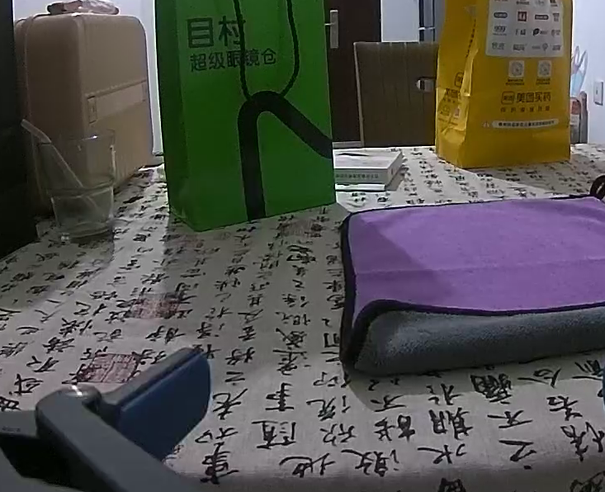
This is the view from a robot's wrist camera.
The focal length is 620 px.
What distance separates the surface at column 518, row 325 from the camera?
approx. 340 mm
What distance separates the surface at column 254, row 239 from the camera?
approx. 586 mm
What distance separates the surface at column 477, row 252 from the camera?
approx. 500 mm
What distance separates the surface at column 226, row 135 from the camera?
approx. 612 mm
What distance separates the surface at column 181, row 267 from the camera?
approx. 523 mm
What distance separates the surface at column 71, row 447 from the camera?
approx. 81 mm
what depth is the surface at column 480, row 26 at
approx. 749 mm
